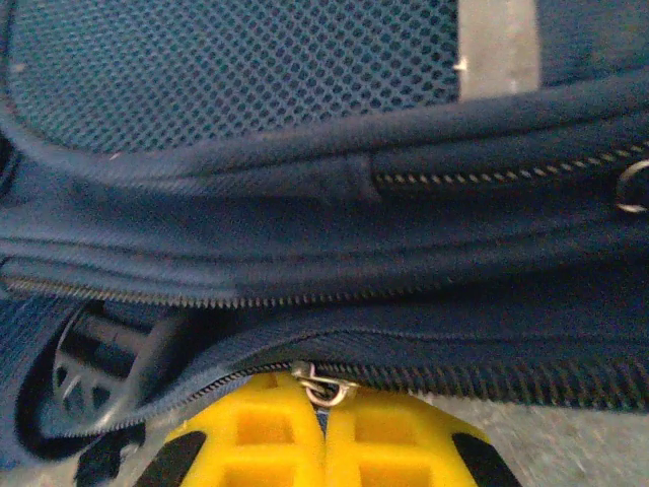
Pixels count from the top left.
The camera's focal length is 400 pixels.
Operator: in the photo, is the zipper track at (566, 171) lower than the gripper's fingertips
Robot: no
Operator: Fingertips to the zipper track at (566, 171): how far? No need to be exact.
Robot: around 7 centimetres
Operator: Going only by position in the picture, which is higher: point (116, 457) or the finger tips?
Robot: the finger tips
